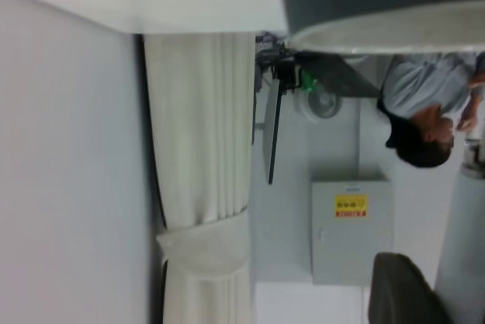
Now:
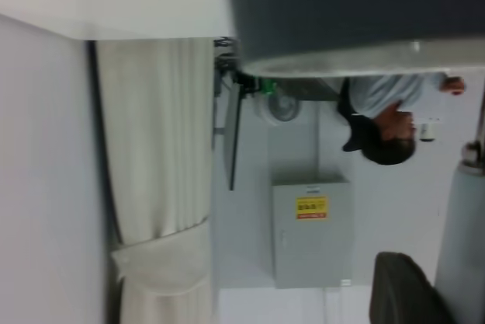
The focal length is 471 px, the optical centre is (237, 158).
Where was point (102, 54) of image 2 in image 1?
[149, 47]
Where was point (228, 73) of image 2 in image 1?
[269, 69]
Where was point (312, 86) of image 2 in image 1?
[353, 82]
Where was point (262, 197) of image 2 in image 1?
[301, 194]
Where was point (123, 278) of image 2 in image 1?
[167, 261]
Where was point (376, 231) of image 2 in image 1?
[418, 231]
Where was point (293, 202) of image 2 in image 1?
[332, 199]
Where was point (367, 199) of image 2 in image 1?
[409, 198]
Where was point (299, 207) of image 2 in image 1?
[338, 204]
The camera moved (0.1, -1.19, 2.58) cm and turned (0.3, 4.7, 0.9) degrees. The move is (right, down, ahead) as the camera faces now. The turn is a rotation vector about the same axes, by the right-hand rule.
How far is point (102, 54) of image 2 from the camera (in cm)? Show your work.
In image 1: (149, 47)
Lens distortion: small
With the camera's turn undone = (149, 47) rotated by (-0.3, -4.7, -0.9) degrees = (107, 49)
Disparity in x = 107 - 102 = 5 px, too small to triangulate
Estimated depth ≈ 70.3 cm
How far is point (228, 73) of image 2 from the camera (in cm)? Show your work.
In image 1: (269, 69)
Lens distortion: small
With the camera's turn undone = (269, 69) rotated by (-0.3, -4.7, -0.9) degrees = (229, 72)
Disparity in x = 229 - 228 = 1 px, too small to triangulate
Estimated depth ≈ 200.0 cm
